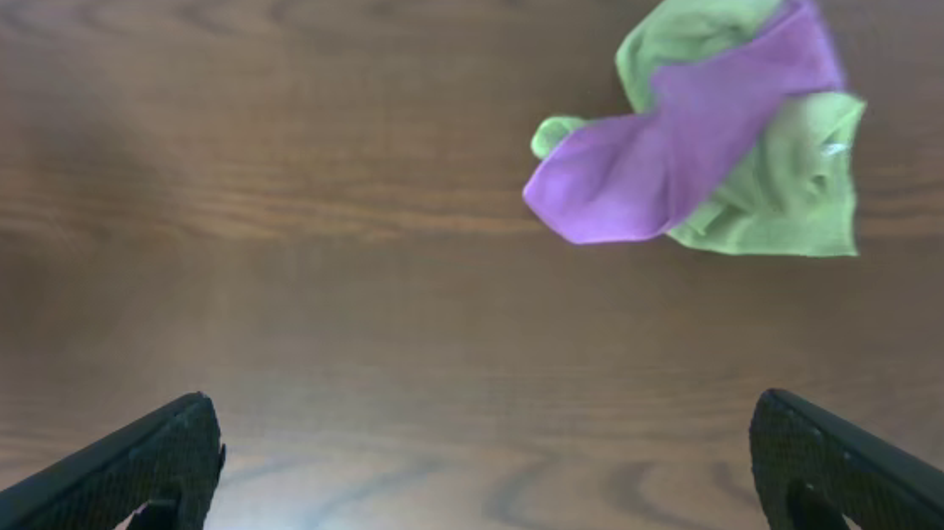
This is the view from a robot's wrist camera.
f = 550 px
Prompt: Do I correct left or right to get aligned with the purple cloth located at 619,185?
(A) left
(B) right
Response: (B)

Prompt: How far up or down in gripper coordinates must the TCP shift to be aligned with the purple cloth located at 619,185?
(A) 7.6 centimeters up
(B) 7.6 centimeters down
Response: (B)

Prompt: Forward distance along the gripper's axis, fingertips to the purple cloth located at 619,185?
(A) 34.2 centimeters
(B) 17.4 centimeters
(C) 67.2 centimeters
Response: (A)

